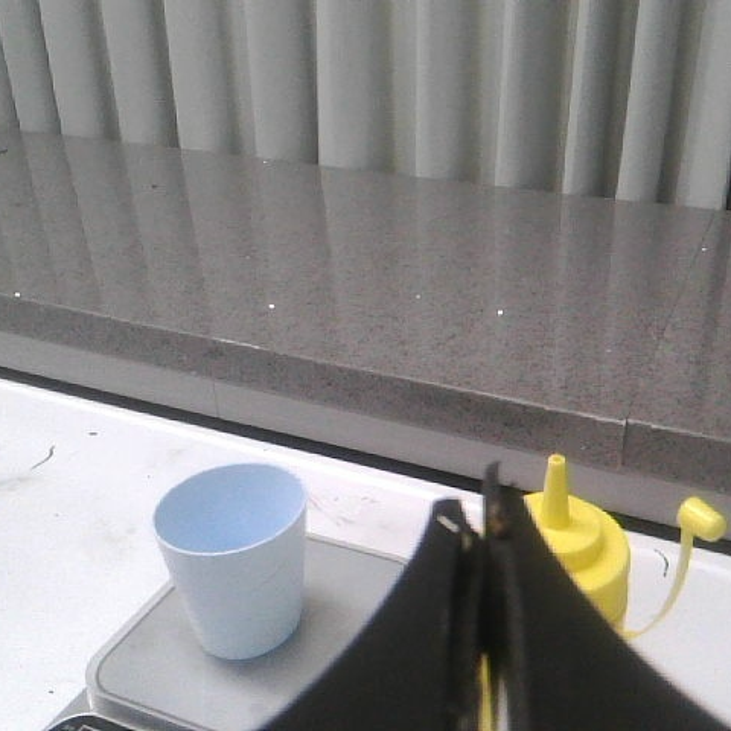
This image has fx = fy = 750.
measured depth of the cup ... 35.6 cm
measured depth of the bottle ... 28.6 cm
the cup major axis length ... 10.1 cm
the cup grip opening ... 6.7 cm
